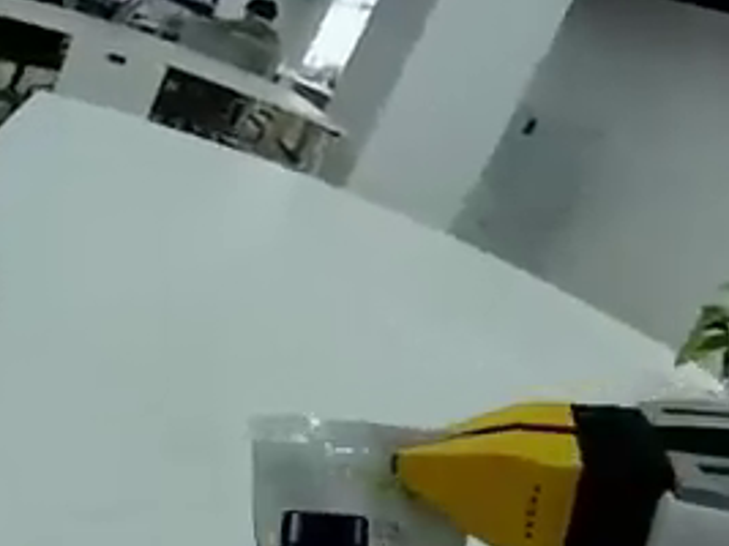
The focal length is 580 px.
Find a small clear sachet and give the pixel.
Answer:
(334, 522)

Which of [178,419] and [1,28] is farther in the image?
[1,28]

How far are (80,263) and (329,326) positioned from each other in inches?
8.50

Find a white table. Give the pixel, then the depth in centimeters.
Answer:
[47, 386], 26.1 centimeters

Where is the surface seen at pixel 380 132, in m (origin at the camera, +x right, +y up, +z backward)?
(0.090, 0.658, -2.659)

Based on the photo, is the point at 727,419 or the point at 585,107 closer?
the point at 727,419

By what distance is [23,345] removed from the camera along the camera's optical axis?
277mm

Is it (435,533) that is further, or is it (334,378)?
(334,378)

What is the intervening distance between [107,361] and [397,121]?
8.179ft

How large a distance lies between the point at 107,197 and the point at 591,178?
9.549ft

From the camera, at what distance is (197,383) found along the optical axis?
0.333 m

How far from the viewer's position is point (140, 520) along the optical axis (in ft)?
0.722

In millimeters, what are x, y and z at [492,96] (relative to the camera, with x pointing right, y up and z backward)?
(658, 878, -2751)

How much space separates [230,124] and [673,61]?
2.424 meters

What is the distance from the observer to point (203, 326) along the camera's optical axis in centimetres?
39.5

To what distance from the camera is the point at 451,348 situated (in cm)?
60.6

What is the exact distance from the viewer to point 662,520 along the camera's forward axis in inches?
3.92

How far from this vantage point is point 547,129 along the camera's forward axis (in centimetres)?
331.1

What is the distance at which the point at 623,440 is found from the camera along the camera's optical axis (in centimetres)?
13.0
